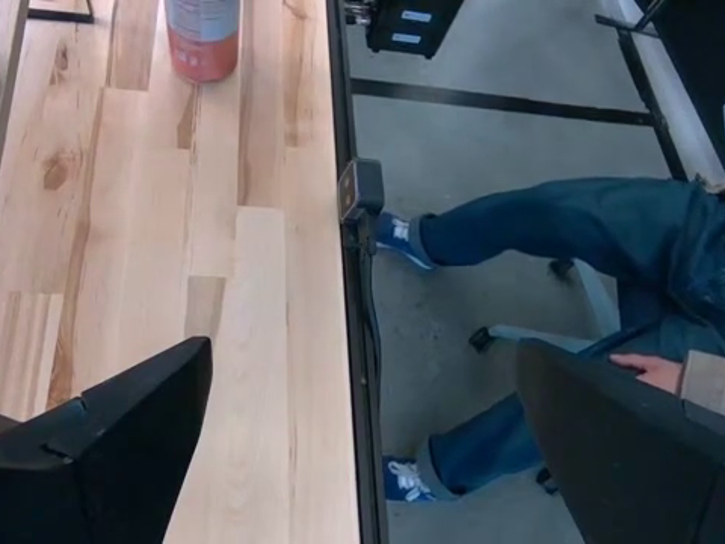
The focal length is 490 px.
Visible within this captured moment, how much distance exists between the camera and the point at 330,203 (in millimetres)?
464

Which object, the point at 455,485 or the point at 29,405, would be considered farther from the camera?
the point at 455,485

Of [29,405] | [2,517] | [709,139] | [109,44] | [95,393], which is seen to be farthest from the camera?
[709,139]

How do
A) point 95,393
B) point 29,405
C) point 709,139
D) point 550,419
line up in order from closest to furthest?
point 95,393 < point 550,419 < point 29,405 < point 709,139

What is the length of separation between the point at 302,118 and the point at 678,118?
189.3cm

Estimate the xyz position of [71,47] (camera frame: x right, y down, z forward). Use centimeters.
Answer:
(-28.2, -21.8, 45.1)

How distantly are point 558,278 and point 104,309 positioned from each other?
142.4 centimetres

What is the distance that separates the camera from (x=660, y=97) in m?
1.959

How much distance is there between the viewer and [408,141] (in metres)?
1.594

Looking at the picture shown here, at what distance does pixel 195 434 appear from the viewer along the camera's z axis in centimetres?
9.5

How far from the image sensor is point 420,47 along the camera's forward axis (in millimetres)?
812

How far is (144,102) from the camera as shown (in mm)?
450

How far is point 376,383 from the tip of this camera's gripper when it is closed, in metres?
0.311

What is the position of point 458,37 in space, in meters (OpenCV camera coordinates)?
(0.356, -0.881, 1.863)

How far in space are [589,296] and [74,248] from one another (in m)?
1.386

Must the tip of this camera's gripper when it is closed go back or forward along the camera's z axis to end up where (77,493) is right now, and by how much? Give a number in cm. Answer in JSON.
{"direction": "back", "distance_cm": 5.3}

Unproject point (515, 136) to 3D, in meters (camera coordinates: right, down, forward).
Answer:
(0.528, -0.469, 1.740)

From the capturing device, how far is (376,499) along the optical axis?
0.373 metres

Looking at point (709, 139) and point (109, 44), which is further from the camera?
point (709, 139)

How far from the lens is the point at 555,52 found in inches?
77.92

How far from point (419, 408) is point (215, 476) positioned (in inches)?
38.20

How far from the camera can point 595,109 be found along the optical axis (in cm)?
190.7

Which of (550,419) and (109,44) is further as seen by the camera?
(109,44)

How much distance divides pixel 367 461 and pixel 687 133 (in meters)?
1.977

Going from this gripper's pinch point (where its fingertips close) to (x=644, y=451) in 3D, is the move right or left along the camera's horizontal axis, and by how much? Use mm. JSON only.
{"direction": "right", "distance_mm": 39}

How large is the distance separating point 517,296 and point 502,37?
108.3 cm

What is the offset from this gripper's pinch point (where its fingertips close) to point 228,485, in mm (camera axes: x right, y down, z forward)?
(-99, 136, 238)
